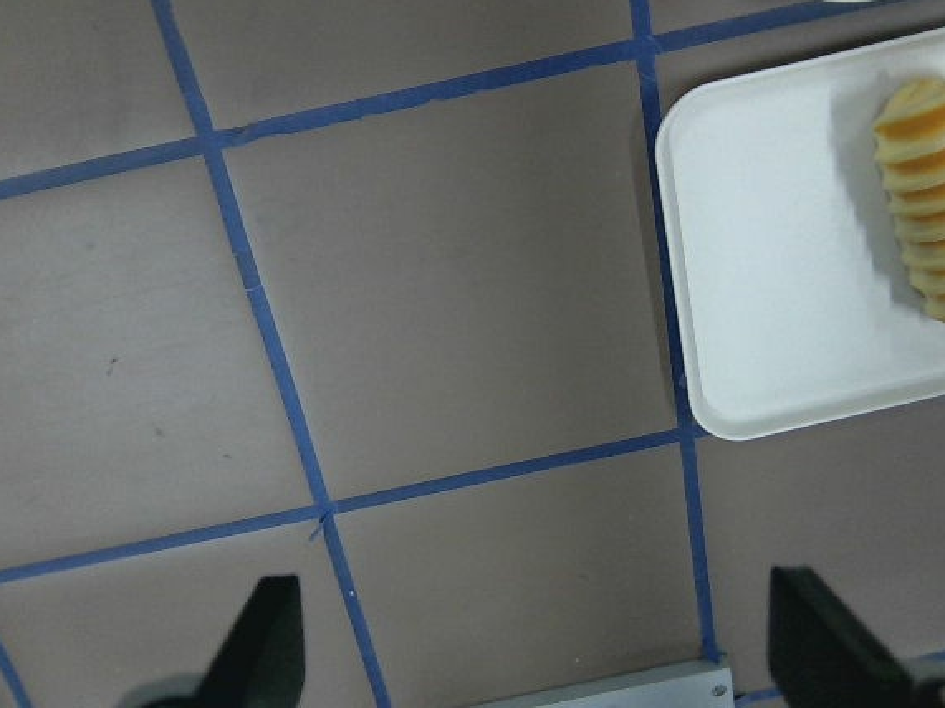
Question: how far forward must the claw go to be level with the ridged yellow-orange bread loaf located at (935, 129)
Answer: The ridged yellow-orange bread loaf located at (935, 129): 25.1 centimeters.

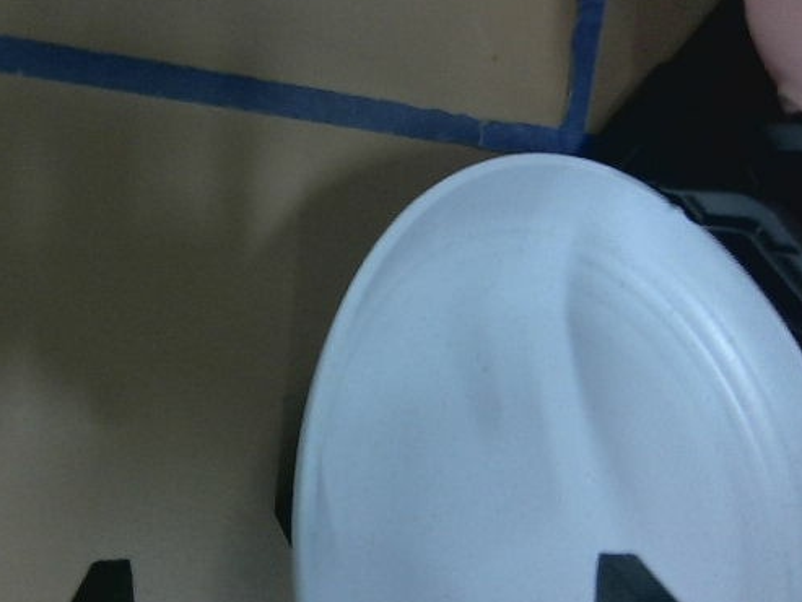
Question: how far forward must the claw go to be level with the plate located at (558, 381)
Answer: The plate located at (558, 381): 6.1 centimeters.

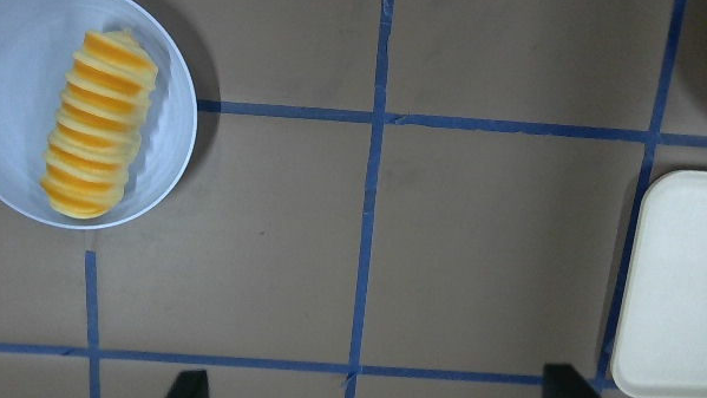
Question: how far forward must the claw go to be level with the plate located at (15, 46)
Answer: The plate located at (15, 46): 30.5 centimeters.

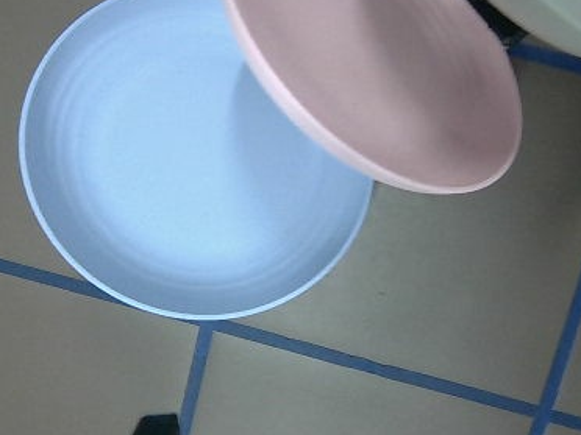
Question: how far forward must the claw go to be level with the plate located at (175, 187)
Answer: The plate located at (175, 187): 29.3 centimeters.

